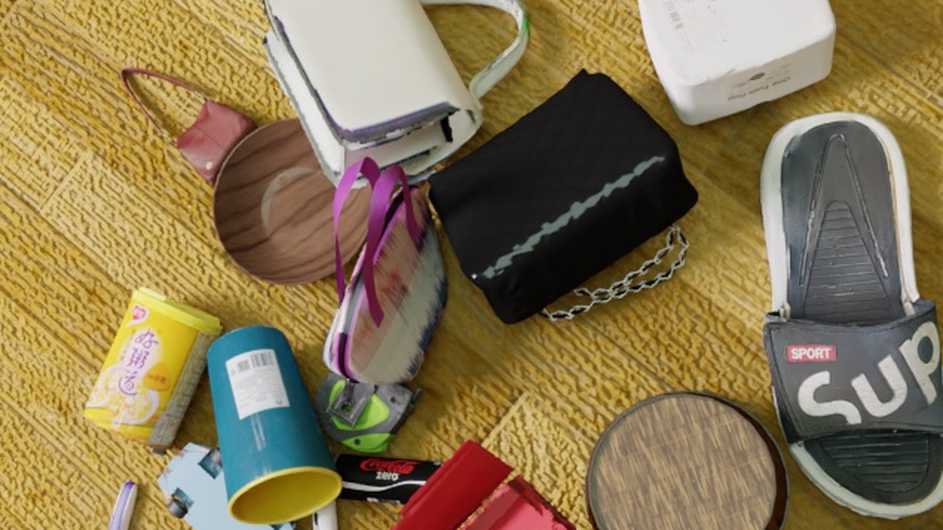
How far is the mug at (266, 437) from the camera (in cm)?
92.9
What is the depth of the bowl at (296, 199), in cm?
96.7
